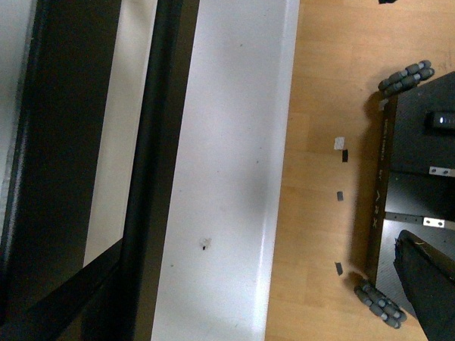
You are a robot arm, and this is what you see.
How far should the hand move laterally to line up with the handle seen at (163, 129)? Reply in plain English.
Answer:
Centering the tool tip on the handle seen at (163, 129) calls for a sideways translation of 2.9 centimetres to the left.
